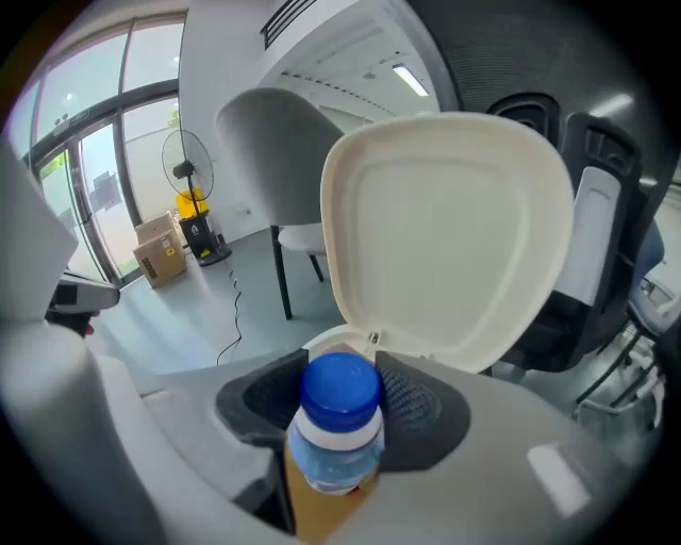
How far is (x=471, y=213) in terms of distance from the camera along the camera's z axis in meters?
0.081

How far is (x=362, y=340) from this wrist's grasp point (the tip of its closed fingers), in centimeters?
11.7

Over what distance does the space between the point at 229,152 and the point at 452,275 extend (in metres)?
0.422

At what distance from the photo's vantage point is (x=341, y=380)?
0.280 ft

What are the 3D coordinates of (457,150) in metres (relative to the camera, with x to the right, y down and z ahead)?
(0.064, -0.068, 0.066)

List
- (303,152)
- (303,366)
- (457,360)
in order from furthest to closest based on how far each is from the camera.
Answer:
(303,152) > (457,360) > (303,366)

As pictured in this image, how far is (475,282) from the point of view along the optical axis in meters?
0.099

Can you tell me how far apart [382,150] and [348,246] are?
0.090 metres

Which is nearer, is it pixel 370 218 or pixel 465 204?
pixel 465 204

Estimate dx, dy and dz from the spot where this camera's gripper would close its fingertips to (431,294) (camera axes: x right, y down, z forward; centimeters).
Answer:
(8.3, -3.3, 2.2)

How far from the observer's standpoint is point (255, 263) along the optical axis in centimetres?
136.9

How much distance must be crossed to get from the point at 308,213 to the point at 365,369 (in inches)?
11.66

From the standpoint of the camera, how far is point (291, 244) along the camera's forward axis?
506 millimetres

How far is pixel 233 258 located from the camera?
1578 mm

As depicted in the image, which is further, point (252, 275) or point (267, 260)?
point (267, 260)

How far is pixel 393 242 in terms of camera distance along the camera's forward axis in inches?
5.08

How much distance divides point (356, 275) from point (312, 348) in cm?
12.2

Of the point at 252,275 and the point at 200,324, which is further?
the point at 252,275

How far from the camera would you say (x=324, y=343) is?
215mm

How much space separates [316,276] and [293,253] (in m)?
0.485

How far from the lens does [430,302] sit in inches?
5.21

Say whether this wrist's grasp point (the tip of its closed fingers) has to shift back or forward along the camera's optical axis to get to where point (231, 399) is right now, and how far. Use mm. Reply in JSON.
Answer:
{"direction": "back", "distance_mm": 62}

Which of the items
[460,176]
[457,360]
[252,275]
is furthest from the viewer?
[252,275]

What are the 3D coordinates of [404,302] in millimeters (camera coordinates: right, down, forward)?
(61, 31, 151)

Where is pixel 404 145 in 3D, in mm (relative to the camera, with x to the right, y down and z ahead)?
(39, -79, 82)

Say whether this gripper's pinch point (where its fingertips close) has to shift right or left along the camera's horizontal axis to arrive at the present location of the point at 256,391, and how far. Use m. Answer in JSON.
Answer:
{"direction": "left", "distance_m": 0.033}

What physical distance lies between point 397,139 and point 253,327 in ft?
2.971
